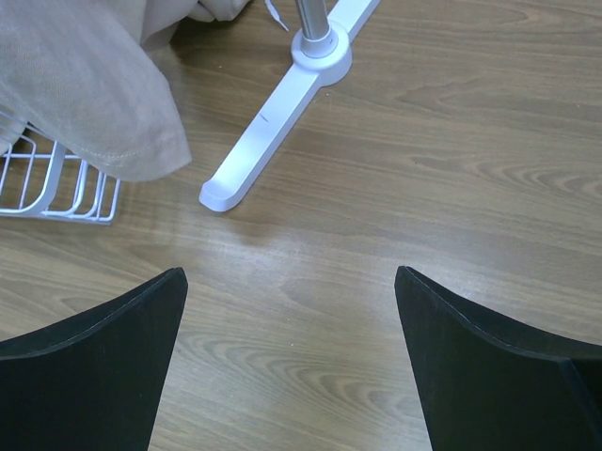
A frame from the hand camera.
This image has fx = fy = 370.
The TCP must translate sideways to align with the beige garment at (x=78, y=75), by 0.097m left.
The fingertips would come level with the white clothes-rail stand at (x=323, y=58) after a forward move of 0.261m.
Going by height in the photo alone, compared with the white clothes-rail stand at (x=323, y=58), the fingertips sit lower.
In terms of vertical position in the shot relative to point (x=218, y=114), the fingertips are further down.
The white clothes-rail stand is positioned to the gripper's right.
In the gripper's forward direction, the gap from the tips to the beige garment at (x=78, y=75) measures 0.082m.
